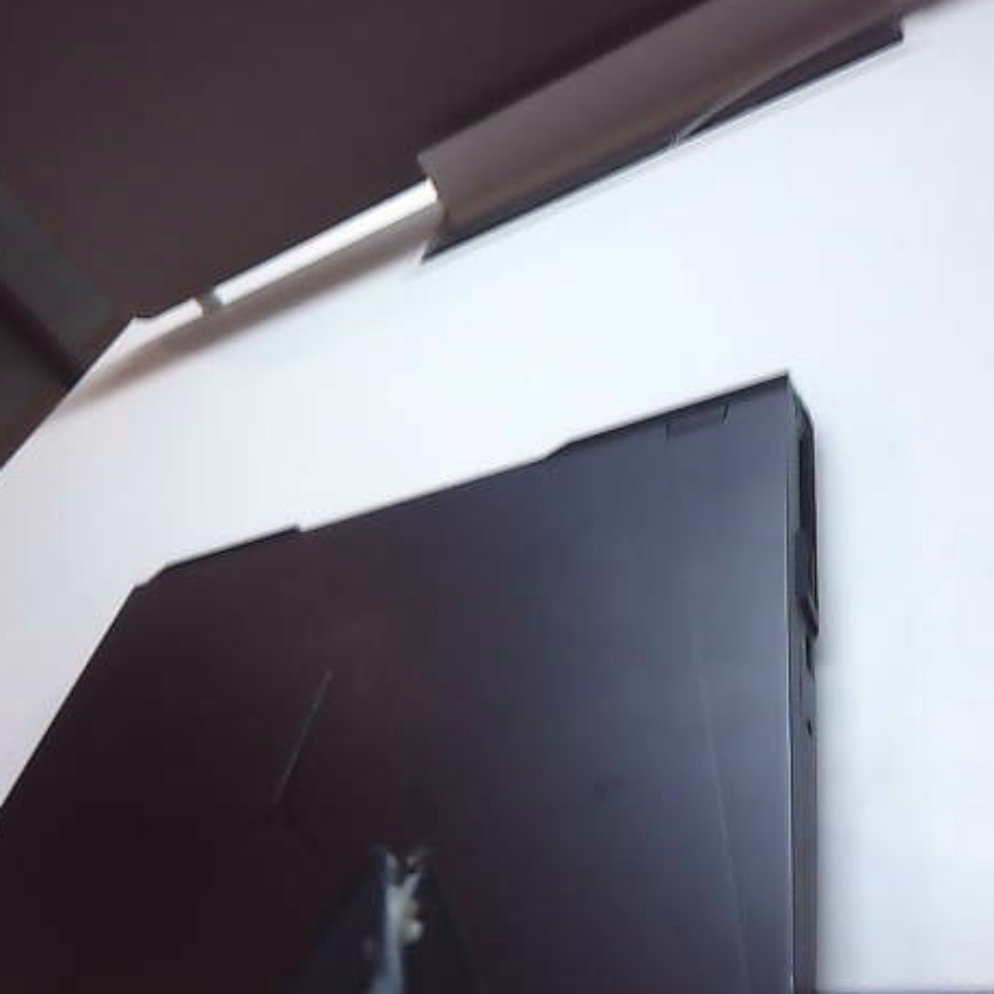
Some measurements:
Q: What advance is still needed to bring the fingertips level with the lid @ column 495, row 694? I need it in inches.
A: 7 inches forward.
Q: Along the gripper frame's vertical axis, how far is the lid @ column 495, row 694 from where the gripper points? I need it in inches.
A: 6 inches down.
